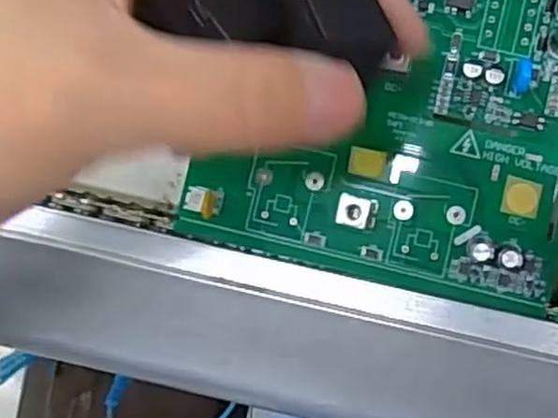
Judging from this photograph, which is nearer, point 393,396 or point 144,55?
point 144,55

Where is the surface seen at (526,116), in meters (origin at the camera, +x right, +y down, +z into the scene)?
(0.083, -0.031, 0.214)

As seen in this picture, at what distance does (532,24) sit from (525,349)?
10.8 cm

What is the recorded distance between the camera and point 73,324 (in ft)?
0.796

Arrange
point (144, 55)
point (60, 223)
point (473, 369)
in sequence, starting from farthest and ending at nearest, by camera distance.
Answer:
point (60, 223) → point (473, 369) → point (144, 55)

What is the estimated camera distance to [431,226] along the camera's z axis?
22.5cm

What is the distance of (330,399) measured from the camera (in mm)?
225

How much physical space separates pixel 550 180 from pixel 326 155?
7.6cm

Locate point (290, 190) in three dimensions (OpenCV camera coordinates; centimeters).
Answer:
(0.5, -0.7, 23.6)

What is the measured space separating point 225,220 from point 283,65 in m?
0.110

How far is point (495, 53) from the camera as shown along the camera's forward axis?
217 millimetres

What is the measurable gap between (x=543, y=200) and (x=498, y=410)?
0.069 meters

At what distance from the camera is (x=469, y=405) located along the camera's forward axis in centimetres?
21.3

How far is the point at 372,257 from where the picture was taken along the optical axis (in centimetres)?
22.9

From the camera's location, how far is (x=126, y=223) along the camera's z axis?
0.255m

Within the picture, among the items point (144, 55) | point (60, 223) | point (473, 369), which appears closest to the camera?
point (144, 55)

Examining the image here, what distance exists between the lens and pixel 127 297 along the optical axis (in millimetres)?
239

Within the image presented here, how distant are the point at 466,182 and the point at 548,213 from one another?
0.029m

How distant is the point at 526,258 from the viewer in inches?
8.54

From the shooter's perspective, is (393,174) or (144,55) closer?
(144,55)

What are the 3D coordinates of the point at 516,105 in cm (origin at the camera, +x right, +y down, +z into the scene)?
(8.0, -3.5, 21.5)

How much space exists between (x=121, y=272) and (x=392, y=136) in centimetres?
10.0

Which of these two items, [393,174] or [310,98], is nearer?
[310,98]
